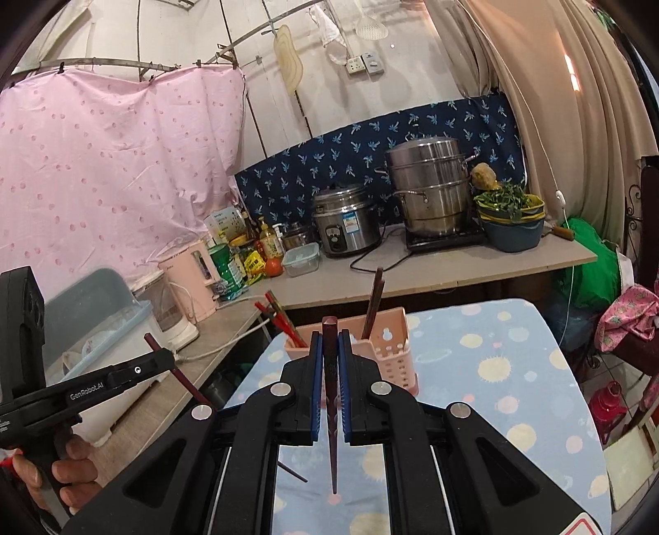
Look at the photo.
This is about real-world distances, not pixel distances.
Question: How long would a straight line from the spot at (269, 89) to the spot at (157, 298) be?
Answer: 46.7 inches

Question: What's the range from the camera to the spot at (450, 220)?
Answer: 29.6 inches

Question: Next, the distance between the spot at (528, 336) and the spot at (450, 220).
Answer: 18.9 inches

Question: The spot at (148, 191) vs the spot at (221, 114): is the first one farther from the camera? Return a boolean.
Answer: False

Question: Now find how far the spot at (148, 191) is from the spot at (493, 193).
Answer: 47.0 inches

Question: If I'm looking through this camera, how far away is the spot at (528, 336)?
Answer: 14.8 inches

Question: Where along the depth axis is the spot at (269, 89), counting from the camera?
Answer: 43.1 inches

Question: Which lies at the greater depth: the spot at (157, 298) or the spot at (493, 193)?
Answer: The spot at (157, 298)

